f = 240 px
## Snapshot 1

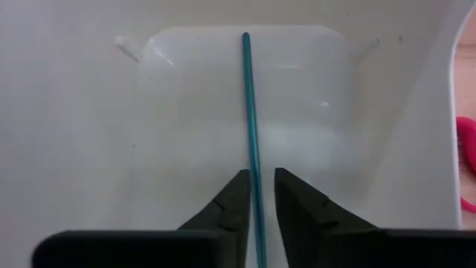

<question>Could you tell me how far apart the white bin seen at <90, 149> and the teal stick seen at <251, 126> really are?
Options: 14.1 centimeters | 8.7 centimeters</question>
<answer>8.7 centimeters</answer>
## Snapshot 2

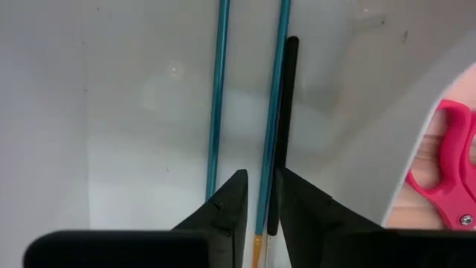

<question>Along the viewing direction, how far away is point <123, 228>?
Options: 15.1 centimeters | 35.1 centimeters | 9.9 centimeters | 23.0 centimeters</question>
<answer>15.1 centimeters</answer>
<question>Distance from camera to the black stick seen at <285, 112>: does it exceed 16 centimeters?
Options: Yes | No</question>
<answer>No</answer>
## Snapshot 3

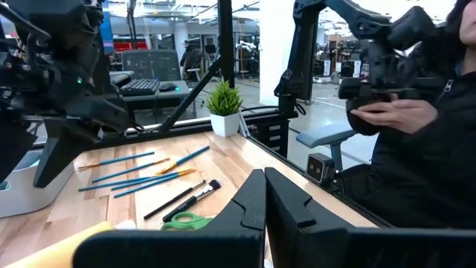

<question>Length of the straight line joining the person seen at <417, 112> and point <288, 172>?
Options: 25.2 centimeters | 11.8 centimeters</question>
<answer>25.2 centimeters</answer>
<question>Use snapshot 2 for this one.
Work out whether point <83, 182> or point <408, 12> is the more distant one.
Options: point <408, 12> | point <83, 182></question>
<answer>point <83, 182></answer>
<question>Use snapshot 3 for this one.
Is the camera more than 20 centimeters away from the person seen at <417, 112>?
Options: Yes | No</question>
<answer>Yes</answer>
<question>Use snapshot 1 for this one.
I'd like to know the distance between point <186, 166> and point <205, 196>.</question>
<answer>1.9 centimeters</answer>
